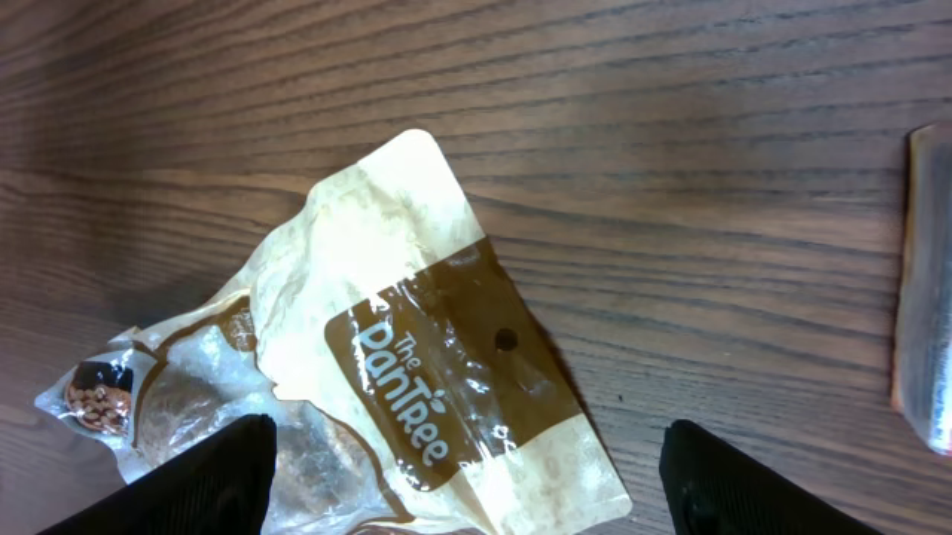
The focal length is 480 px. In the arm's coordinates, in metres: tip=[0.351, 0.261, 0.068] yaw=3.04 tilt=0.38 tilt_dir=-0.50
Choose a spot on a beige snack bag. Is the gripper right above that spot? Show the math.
Beige snack bag: pixel (368, 311)
Spot straight below the gripper: (549, 311)
Gap right in the picture: about -0.057 m
Gap up in the picture: about -0.001 m
Picture right, in the arm's axes = (cos(yaw), sin(yaw)) = (cos(3.04), sin(3.04)) = (-0.995, 0.101)
Picture up, in the arm's axes = (-sin(yaw), cos(yaw)) = (-0.101, -0.995)
Move = gap right * picture right + gap up * picture up = -0.057 * (-0.995, 0.101) + (-0.001) * (-0.101, -0.995) = (0.057, -0.005) m
Goal = tip + move = (0.351, 0.261) + (0.057, -0.005) = (0.408, 0.256) m
Length of the move = sqrt(0.057^2 + (-0.005)^2) = 0.057 m
Lined up (within 0.02 m)? 0.057 >= 0.02, so no
